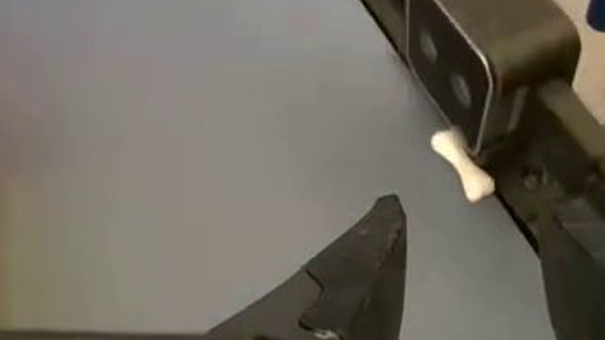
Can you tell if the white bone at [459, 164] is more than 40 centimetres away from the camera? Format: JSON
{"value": false}
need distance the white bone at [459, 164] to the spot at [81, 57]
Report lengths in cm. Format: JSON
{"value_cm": 15.6}
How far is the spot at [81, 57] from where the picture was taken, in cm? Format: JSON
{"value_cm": 23.4}
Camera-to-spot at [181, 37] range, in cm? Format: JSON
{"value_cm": 22.7}
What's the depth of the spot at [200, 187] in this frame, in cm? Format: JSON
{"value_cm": 19.2}
